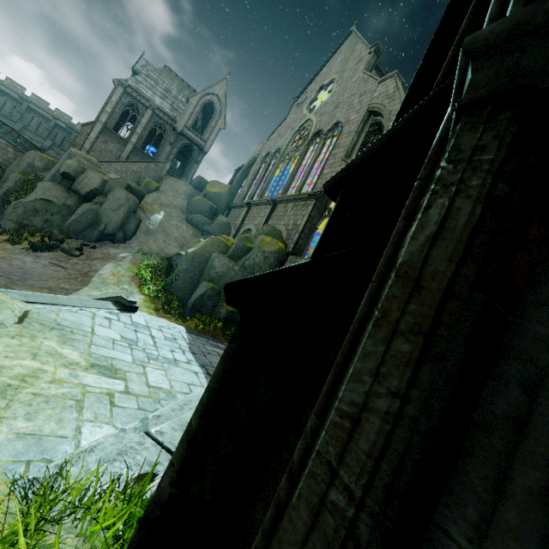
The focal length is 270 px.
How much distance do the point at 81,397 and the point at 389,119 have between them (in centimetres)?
1956

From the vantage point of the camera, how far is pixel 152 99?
32438mm

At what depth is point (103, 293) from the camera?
44.8 ft

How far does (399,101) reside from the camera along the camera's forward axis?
1683cm

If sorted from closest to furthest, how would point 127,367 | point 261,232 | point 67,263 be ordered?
point 127,367 → point 67,263 → point 261,232

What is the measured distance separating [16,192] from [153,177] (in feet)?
38.6

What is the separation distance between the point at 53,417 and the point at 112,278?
1353 cm

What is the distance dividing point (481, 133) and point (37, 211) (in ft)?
82.2

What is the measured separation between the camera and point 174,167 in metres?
47.3

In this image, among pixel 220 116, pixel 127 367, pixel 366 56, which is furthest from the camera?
pixel 220 116

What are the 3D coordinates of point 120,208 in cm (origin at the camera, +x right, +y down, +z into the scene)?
(-1063, -459, 1895)

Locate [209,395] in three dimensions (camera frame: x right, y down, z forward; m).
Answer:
(-0.33, 0.62, 1.42)

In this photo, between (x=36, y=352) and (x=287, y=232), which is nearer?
(x=36, y=352)

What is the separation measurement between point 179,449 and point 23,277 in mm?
15481

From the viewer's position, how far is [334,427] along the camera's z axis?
0.67 meters

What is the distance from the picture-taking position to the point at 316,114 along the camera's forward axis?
2564 centimetres

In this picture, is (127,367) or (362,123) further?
(362,123)

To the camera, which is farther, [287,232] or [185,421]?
[287,232]

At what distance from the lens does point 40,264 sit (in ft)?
46.5

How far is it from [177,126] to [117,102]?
6.44 m

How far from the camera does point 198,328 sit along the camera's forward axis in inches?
493

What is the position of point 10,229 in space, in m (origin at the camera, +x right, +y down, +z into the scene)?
(-16.67, -2.85, 17.34)

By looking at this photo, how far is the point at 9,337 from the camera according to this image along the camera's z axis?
16.3ft
